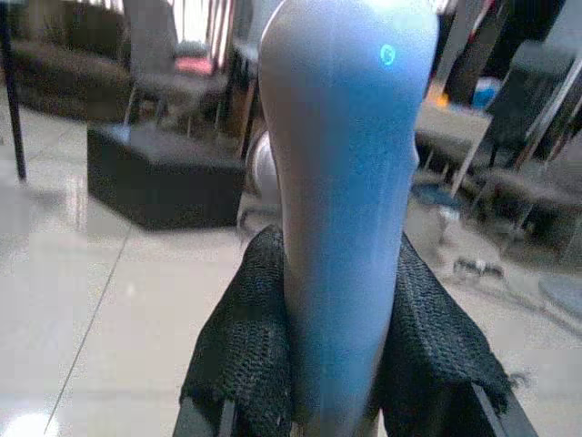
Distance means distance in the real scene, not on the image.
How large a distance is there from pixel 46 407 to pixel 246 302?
2.998ft

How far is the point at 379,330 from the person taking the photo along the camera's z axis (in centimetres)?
6.2

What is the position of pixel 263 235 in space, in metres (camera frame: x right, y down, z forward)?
(-0.007, 0.003, 0.077)

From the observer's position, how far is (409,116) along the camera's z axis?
0.193 feet

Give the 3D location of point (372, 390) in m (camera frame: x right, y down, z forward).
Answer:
(0.014, 0.030, 0.066)

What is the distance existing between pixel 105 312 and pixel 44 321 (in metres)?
0.135

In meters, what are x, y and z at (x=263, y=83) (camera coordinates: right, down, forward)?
(-0.005, -0.023, 0.063)

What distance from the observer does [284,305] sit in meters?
0.064

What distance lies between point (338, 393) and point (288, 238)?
29 millimetres

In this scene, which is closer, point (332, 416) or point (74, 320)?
point (332, 416)

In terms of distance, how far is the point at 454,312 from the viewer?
0.063m

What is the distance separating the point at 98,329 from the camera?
918 mm

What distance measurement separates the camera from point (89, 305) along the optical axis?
97.0cm

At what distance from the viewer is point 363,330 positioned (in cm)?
6.1

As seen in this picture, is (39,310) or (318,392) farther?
(39,310)

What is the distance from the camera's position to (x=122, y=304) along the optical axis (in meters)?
0.999

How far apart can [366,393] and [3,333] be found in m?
1.063

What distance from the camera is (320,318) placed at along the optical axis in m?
0.060

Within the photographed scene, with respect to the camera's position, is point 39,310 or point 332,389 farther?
point 39,310
